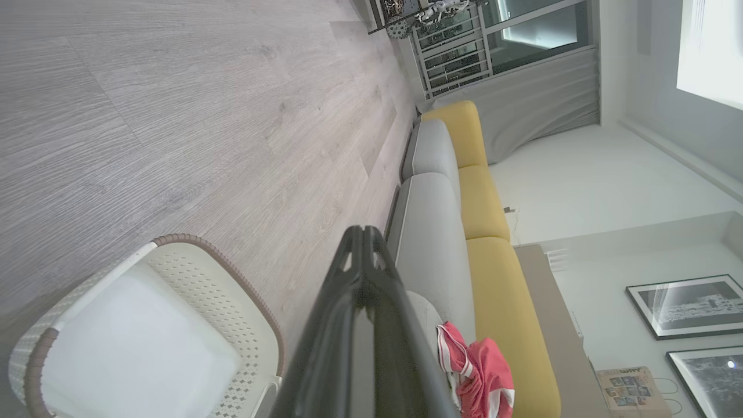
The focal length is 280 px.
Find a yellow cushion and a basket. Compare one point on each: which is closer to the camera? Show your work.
Yellow cushion: at (460, 116), depth ~ 291.2 cm
Basket: at (155, 344), depth ~ 38.9 cm
Compare the depths: 38.9 < 291.2
Closer to the camera: basket
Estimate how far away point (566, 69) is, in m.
3.30
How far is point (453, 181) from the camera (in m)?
2.04
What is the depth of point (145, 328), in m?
0.38
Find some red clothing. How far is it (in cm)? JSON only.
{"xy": [473, 364], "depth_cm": 61.1}
